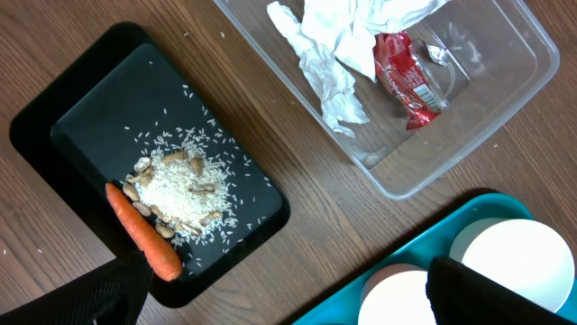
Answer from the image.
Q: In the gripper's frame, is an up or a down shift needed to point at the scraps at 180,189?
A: In the end effector's frame, pointing straight at the scraps at 180,189 requires the gripper to move down.
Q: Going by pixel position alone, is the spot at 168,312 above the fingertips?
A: No.
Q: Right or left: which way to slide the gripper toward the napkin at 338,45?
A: Right.
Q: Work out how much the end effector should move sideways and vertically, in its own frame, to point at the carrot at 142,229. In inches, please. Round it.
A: The alignment correction needed for the carrot at 142,229 in the gripper's own frame is 7 in to the left and 6 in down.
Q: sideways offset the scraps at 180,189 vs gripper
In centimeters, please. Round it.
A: Approximately 12 cm to the left.
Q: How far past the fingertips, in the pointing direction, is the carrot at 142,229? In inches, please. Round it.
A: The carrot at 142,229: 8 in.
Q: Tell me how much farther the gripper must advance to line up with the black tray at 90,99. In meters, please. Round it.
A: 0.26 m ahead.
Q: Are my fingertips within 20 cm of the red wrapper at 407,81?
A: No.
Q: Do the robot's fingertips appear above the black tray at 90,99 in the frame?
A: No.
